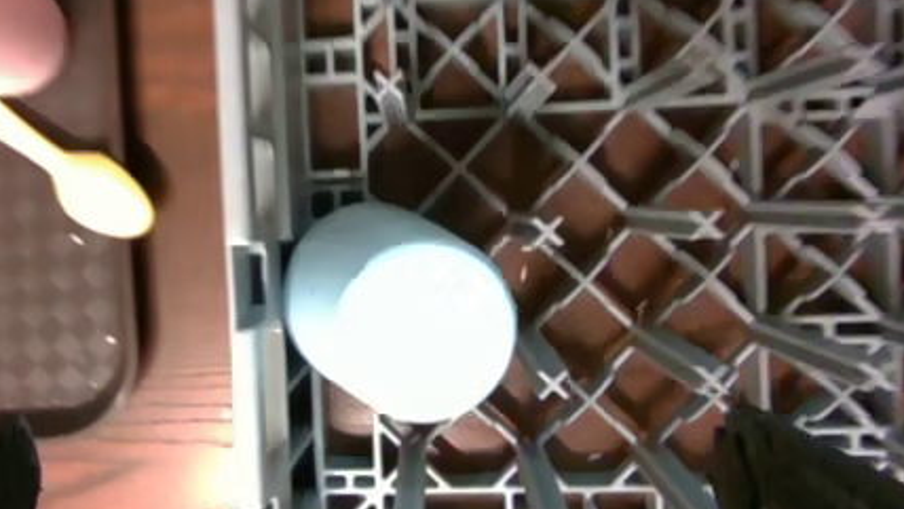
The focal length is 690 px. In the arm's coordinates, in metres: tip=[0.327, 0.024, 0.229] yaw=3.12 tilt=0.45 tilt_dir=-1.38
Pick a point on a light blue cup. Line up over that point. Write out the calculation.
Light blue cup: at (398, 300)
Spot straight below the gripper: (398, 338)
Error right in the picture ≈ 0.000 m
Error up in the picture ≈ 0.011 m
Picture right, in the arm's axes = (cos(yaw), sin(yaw)) = (cos(3.12), sin(3.12)) = (-1.000, 0.022)
Picture up, in the arm's axes = (-sin(yaw), cos(yaw)) = (-0.022, -1.000)
Move = error right × picture right + error up × picture up = 0.000 × (-1.000, 0.022) + 0.011 × (-0.022, -1.000) = (0.000, -0.011) m
New position = tip + move = (0.327, 0.024) + (0.000, -0.011) = (0.327, 0.013) m
Length of the move = √(0.000² + (-0.011)²) = 0.011 m
Lined up before moving (within 0.02 m)? 0.011 < 0.02, so yes
